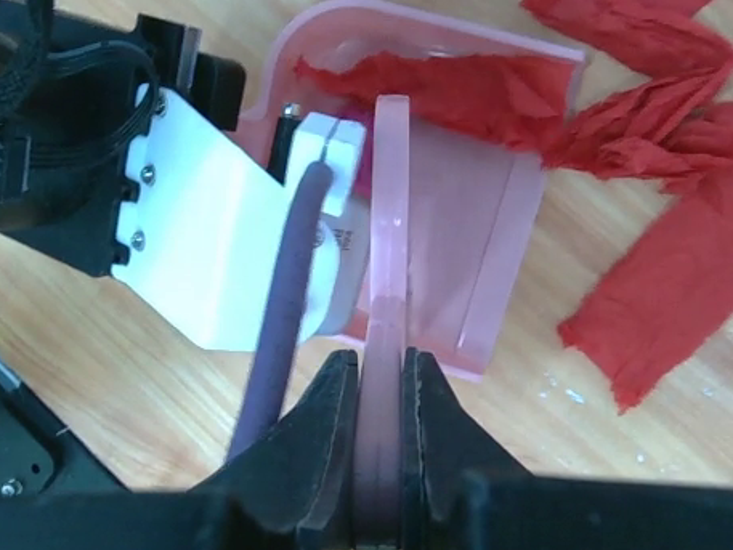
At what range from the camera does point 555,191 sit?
0.292 meters

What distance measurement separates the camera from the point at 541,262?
298 mm

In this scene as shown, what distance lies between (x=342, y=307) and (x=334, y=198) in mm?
32

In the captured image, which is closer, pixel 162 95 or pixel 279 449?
pixel 279 449

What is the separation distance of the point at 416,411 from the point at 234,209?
91 millimetres

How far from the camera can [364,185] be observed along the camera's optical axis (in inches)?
7.17

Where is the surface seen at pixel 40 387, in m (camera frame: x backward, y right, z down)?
(-0.398, -0.188, 0.065)

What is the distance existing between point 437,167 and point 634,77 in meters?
0.088

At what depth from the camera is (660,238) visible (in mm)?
278

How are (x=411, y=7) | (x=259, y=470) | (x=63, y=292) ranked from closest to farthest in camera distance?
(x=259, y=470), (x=411, y=7), (x=63, y=292)

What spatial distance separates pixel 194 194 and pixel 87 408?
25.1cm

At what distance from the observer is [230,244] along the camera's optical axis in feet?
0.585

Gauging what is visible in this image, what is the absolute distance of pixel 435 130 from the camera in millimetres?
303

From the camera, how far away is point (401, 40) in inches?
11.69

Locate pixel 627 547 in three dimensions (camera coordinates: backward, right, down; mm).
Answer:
(-32, 13, 13)

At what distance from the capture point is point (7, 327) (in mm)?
400

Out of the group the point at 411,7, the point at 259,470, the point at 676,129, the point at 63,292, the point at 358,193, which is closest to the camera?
the point at 259,470

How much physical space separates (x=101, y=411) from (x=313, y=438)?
330 mm

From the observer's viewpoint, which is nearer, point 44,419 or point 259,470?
point 259,470

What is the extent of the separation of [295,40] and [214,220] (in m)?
0.147

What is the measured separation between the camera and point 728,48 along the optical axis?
259 mm

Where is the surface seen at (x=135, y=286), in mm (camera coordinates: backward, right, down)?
(-208, -69, 3)

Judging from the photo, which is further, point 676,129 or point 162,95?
point 676,129
